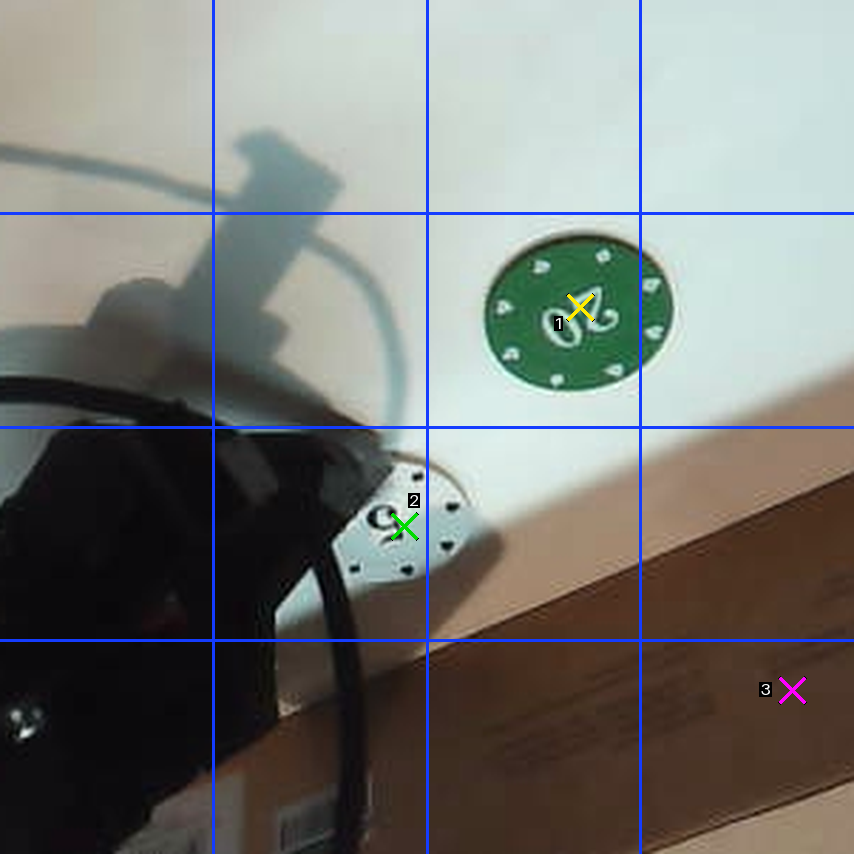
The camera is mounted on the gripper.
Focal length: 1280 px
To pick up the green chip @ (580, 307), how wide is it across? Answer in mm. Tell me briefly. I'd put it at 38 mm.
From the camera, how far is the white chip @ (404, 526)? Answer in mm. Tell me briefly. Its depth is about 296 mm.
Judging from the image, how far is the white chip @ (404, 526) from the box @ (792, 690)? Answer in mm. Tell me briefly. Around 88 mm.
